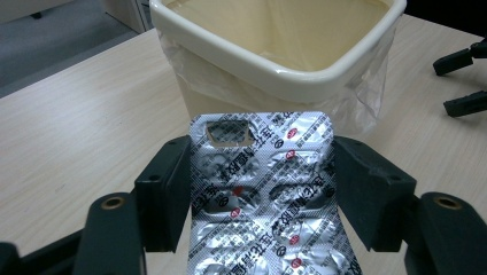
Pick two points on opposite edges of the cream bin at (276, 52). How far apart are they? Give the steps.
Actual size ≈ 18.0 cm
Edge pixels: (172, 67), (386, 67)
Size in pixels = 386 - 172 = 214 px
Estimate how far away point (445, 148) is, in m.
0.284
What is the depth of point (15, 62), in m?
1.534
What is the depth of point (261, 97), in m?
0.161
